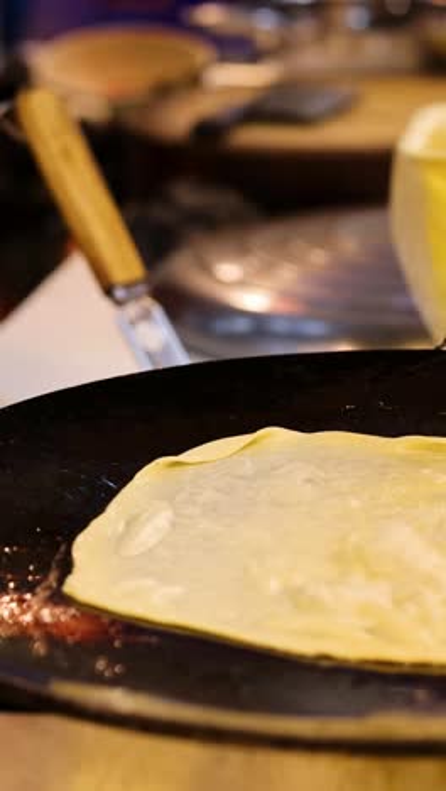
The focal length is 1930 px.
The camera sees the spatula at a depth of 0.992 m.
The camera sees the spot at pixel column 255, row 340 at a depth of 1.033 m.
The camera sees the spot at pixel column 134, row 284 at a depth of 0.979 m.
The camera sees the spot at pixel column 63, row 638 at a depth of 0.672 m.
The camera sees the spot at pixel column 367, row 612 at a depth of 0.684 m.
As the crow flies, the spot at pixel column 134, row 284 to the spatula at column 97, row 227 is 0.038 m.
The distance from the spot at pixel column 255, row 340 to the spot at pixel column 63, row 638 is 0.385 m.
